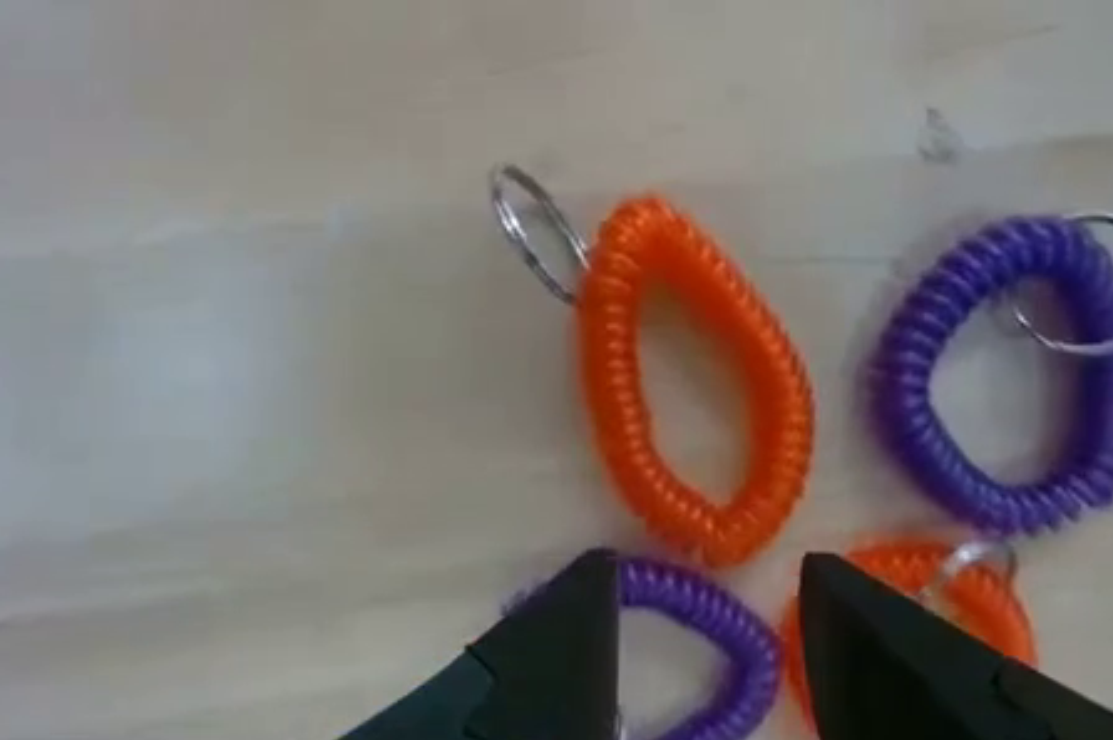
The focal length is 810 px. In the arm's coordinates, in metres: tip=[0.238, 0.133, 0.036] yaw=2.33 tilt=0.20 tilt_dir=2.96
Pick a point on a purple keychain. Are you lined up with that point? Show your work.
Purple keychain: pixel (694, 669)
Going straight down, the gripper lands at: (679, 517)
Gap right in the picture ~ 0.006 m
Gap up in the picture ~ -0.036 m
Picture right, in the arm's axes = (cos(yaw), sin(yaw)) = (cos(2.33), sin(2.33)) = (-0.688, 0.725)
Picture up, in the arm's axes = (-sin(yaw), cos(yaw)) = (-0.725, -0.688)
Move = gap right * picture right + gap up * picture up = 0.006 * (-0.688, 0.725) + (-0.036) * (-0.725, -0.688) = (0.022, 0.029) m
Target = tip + move = (0.238, 0.133) + (0.022, 0.029) = (0.260, 0.162) m
Distance to move = sqrt(0.022**2 + 0.029**2) = 0.036 m
Lined up (within 0.02 m)? 0.036 >= 0.02, so no
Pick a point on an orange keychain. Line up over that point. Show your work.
Orange keychain: pixel (694, 373)
Going straight down, the gripper lands at: (679, 517)
Gap right in the picture ~ 0.004 m
Gap up in the picture ~ 0.025 m
Picture right, in the arm's axes = (cos(yaw), sin(yaw)) = (cos(2.33), sin(2.33)) = (-0.688, 0.725)
Picture up, in the arm's axes = (-sin(yaw), cos(yaw)) = (-0.725, -0.688)
Move = gap right * picture right + gap up * picture up = 0.004 * (-0.688, 0.725) + 0.025 * (-0.725, -0.688) = (-0.021, -0.014) m
Target = tip + move = (0.238, 0.133) + (-0.021, -0.014) = (0.217, 0.119) m
Distance to move = sqrt((-0.021)**2 + (-0.014)**2) = 0.025 m
Already lined up (within 0.02 m)? 0.025 >= 0.02, so no
